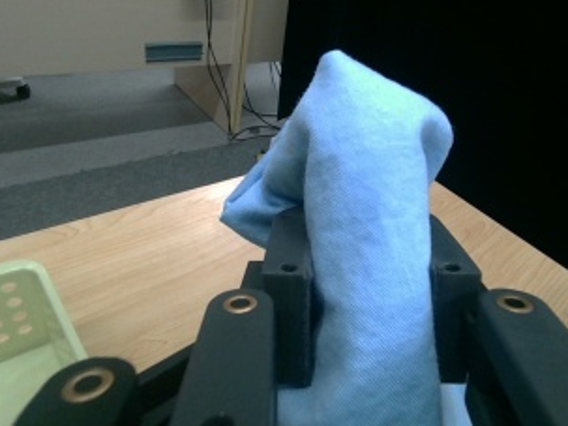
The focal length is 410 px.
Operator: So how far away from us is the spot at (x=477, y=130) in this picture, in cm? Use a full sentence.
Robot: The spot at (x=477, y=130) sits 116.8 cm from the camera.
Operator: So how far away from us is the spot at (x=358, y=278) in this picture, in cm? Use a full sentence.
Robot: The spot at (x=358, y=278) sits 7.6 cm from the camera.
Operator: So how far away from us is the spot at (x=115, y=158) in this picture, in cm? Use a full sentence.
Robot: The spot at (x=115, y=158) sits 158.4 cm from the camera.
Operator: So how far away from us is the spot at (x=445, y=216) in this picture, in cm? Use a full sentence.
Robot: The spot at (x=445, y=216) sits 57.8 cm from the camera.
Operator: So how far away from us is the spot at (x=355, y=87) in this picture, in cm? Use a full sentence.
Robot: The spot at (x=355, y=87) sits 8.7 cm from the camera.
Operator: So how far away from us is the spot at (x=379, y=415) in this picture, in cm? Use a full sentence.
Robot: The spot at (x=379, y=415) sits 6.9 cm from the camera.
